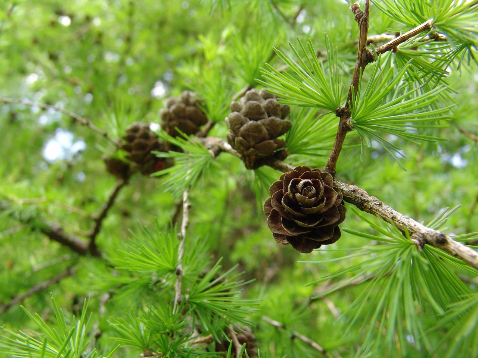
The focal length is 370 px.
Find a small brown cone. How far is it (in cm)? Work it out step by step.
Location: (258, 128)
Endpoints: (256, 90), (258, 167)
Apparent size = sqrt((258 - 256)^2 + (167 - 90)^2) = 77 px
True size ≈ 2.7 cm
Depth = focal length * true size / apparent size = 370 * 2.7 / 77 = 13.0 cm
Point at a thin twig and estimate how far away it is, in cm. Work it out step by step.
Location: (181, 250)
Endpoints: (174, 313), (188, 187)
Apparent size = sqrt((188 - 174)^2 + (313 - 187)^2) = 127 px
True size ≈ 4.5 cm
Depth = focal length * true size / apparent size = 370 * 4.5 / 127 = 13.1 cm
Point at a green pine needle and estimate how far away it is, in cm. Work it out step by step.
Location: (394, 108)
Endpoints: (352, 104), (449, 117)
Apparent size = sqrt((449 - 352)^2 + (117 - 104)^2) = 98 px
True size ≈ 2.7 cm
Depth = focal length * true size / apparent size = 370 * 2.7 / 98 = 10.2 cm
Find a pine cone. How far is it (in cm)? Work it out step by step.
Location: (305, 209)
Endpoints: (300, 166), (309, 252)
Apparent size = sqrt((309 - 300)^2 + (252 - 166)^2) = 86 px
True size ≈ 2.5 cm
Depth = focal length * true size / apparent size = 370 * 2.5 / 86 = 10.8 cm
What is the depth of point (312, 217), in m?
0.10
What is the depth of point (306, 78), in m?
0.11
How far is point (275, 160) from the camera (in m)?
0.13
